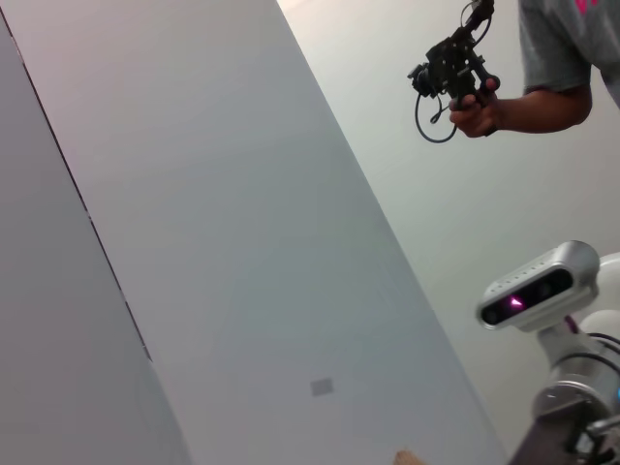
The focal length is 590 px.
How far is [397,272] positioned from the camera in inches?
35.48

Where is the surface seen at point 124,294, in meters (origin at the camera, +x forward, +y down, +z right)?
(0.839, 0.084, -0.253)

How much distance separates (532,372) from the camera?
226.3cm

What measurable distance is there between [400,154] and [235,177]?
5.449 ft

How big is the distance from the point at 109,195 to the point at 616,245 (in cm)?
185.6

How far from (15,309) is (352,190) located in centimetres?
49.7

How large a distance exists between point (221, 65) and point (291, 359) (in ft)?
1.533

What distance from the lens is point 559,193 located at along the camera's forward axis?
2.171m

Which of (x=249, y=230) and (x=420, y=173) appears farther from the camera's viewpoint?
(x=420, y=173)

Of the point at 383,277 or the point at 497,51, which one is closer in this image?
the point at 383,277

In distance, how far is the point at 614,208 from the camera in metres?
2.090

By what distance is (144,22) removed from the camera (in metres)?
0.926

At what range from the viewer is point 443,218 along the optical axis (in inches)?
93.90

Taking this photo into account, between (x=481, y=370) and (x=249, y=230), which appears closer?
(x=249, y=230)

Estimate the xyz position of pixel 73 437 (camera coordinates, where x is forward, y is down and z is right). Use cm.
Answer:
(65.4, 22.2, -25.3)

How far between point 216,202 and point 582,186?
66.45 inches

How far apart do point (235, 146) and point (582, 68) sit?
0.614m

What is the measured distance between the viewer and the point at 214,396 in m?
0.826

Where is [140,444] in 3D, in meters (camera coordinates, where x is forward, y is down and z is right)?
(0.758, 0.267, -0.207)

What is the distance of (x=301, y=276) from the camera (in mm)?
878

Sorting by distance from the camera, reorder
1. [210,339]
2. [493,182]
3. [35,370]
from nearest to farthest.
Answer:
[35,370], [210,339], [493,182]

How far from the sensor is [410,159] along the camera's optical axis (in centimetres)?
243.8

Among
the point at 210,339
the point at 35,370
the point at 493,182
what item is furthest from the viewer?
the point at 493,182
